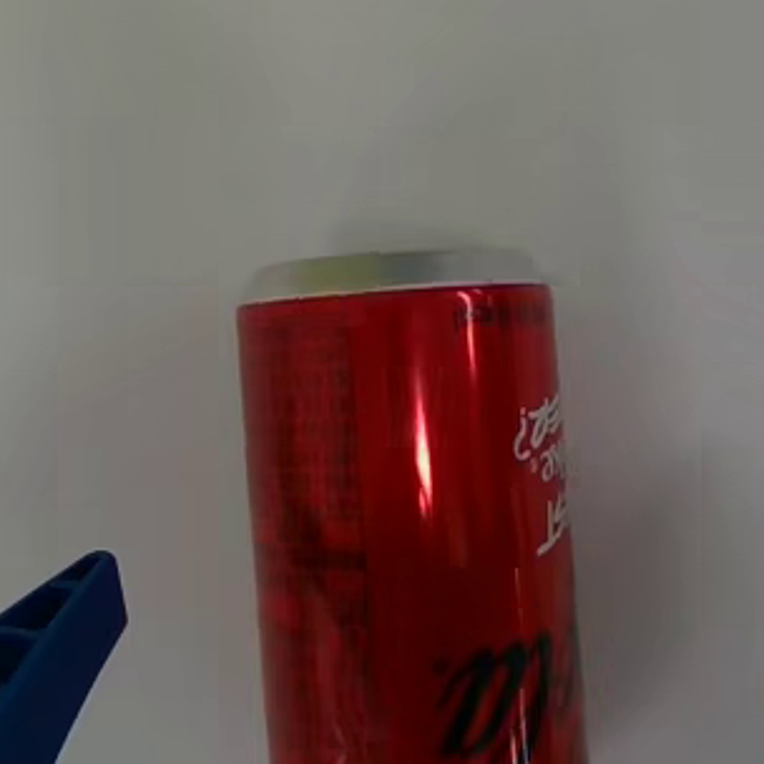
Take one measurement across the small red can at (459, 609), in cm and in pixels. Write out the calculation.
Actual span ~ 5.0 cm
Endpoints: (261, 624), (574, 601)
Span in the image = sqrt((574 - 261)**2 + (624 - 601)**2) = 314 px
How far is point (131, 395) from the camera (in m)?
0.192
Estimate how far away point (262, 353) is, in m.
0.151
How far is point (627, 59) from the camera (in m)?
0.192
